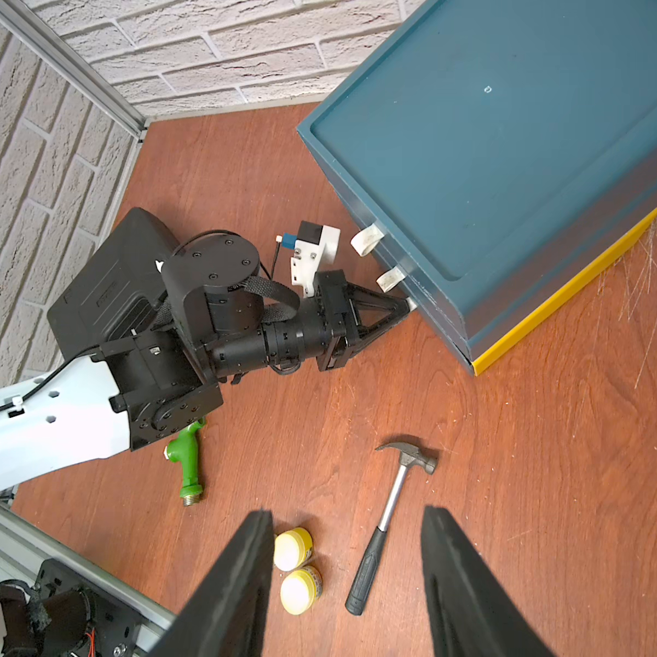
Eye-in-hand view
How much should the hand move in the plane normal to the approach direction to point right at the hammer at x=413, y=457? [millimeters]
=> Move the gripper 64 mm right and 202 mm down.
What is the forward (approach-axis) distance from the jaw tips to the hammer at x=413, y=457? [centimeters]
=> Around 22 cm forward.
